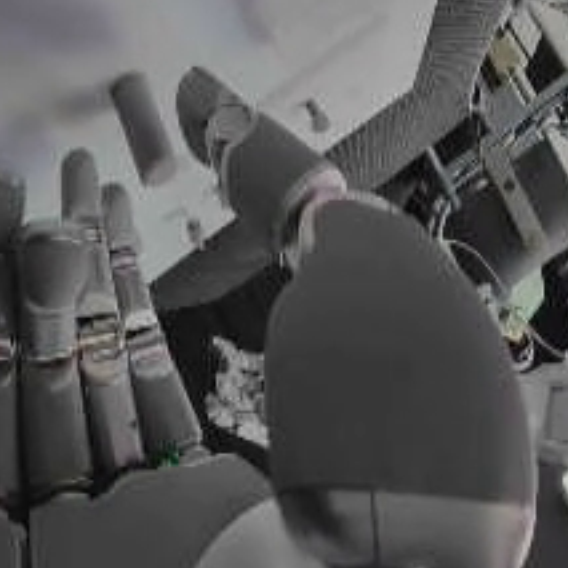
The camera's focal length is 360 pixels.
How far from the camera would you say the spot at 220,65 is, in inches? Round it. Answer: About 7 inches.
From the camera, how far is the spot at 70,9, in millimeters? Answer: I'd say 91 millimeters.
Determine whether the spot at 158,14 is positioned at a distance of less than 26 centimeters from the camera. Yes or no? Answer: Yes.
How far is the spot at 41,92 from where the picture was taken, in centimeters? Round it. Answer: It's about 11 centimeters away.
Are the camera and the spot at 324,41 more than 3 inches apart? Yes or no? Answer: Yes.
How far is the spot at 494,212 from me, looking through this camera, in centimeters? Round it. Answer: It's roughly 123 centimeters from the lens.
